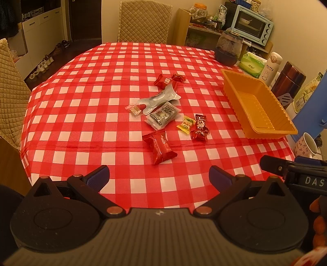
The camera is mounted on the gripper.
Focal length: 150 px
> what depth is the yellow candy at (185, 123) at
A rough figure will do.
Approx. 14 inches
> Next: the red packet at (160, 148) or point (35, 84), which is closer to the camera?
The red packet at (160, 148)
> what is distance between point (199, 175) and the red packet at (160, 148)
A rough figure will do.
Approx. 4 inches
